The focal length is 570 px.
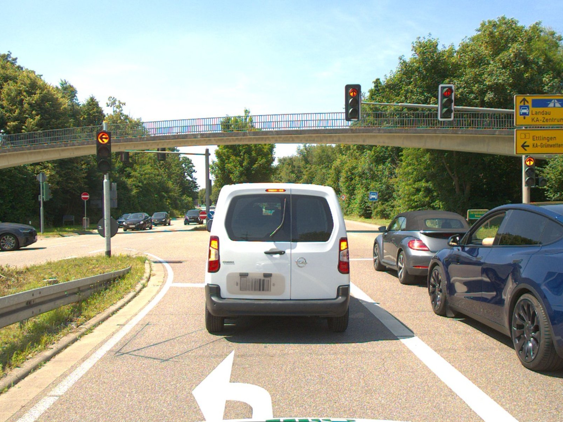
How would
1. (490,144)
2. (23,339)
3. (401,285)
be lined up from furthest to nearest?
(490,144)
(401,285)
(23,339)

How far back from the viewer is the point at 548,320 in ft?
17.3

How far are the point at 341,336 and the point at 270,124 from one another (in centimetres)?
3100

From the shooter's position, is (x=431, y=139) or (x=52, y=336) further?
(x=431, y=139)

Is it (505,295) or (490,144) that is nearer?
(505,295)

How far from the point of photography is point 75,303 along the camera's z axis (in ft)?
26.9

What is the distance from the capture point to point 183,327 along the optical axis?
7266 millimetres

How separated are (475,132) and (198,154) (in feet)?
63.8

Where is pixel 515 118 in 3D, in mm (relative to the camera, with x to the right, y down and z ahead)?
(9238, -3479, 22427)

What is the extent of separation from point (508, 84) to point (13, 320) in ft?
137

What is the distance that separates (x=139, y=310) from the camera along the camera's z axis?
8498mm

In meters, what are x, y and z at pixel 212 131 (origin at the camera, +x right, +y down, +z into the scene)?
(-4.66, -5.11, 38.25)

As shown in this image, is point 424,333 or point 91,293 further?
point 91,293

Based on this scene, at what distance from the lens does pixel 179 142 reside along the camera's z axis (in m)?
39.7

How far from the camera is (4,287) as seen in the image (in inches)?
359

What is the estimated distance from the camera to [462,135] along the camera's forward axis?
34747 millimetres

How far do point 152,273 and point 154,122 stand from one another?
27.7 m

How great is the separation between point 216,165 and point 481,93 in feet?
72.3

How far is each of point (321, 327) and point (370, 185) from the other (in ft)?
170

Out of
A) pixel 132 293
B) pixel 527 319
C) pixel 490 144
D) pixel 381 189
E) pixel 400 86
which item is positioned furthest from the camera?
pixel 381 189

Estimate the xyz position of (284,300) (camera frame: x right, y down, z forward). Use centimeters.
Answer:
(3, 98, 659)

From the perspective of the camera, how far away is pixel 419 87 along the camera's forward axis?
38701mm

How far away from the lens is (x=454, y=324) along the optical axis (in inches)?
302
